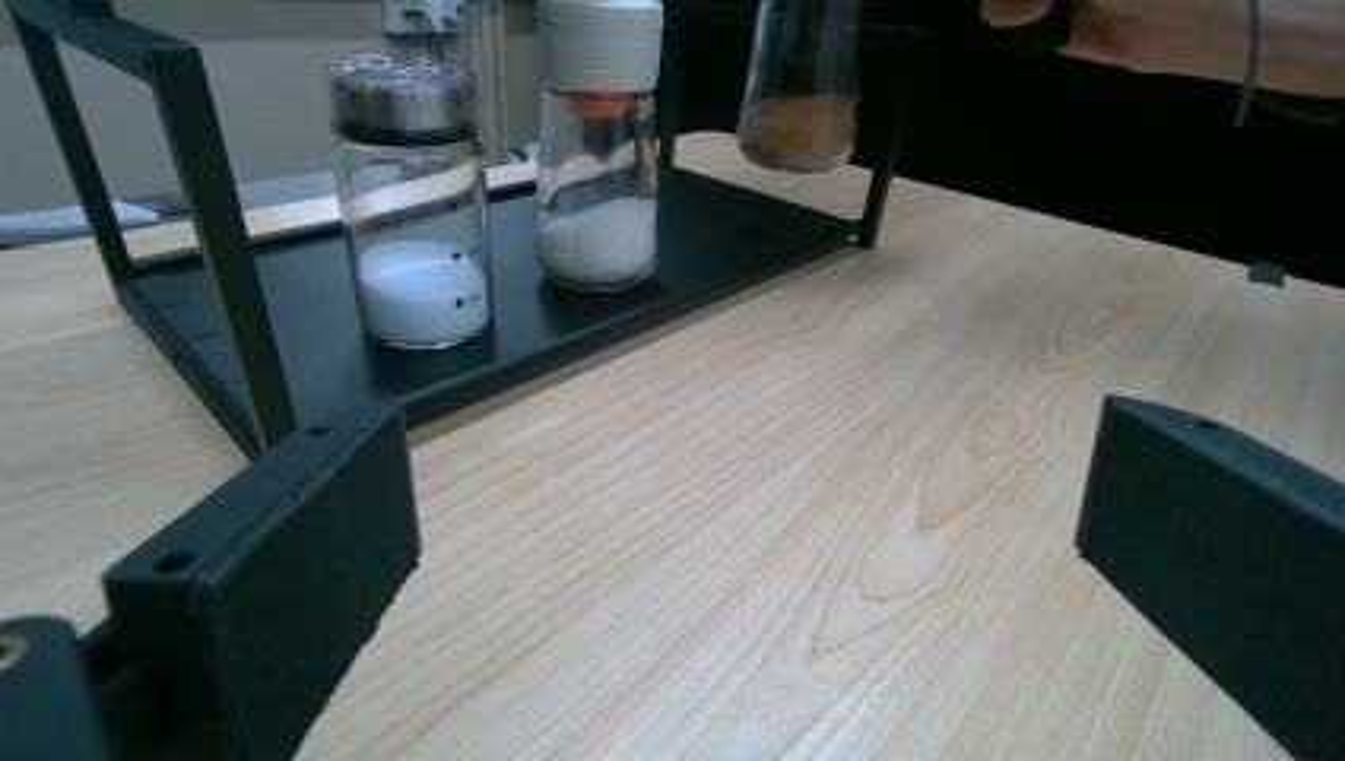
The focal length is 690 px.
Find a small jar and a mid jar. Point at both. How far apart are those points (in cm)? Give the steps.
Small jar: pixel (404, 103), depth ≈ 26.2 cm
Mid jar: pixel (601, 163), depth ≈ 35.9 cm
Difference across the image ≈ 6.6 cm
Depth difference = 35.9 − 26.2 = 9.7 cm
Total distance = √(difference across the image² + depth difference²) = √(6.6² + 9.7²) = 11.7 cm
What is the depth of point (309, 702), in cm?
7.0
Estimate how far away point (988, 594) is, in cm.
23.1
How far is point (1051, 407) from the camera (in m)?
0.339
